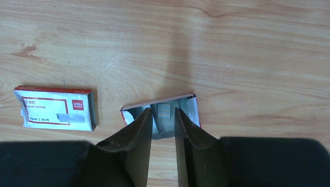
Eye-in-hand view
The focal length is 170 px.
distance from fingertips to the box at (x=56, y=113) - 4 inches.
